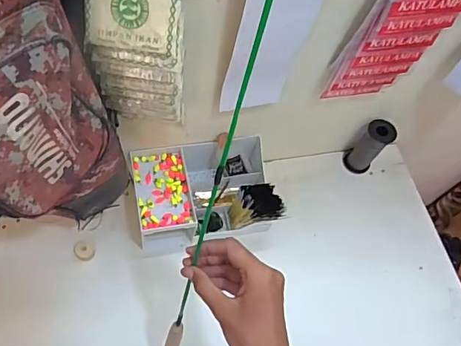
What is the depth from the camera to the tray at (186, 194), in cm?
77.5
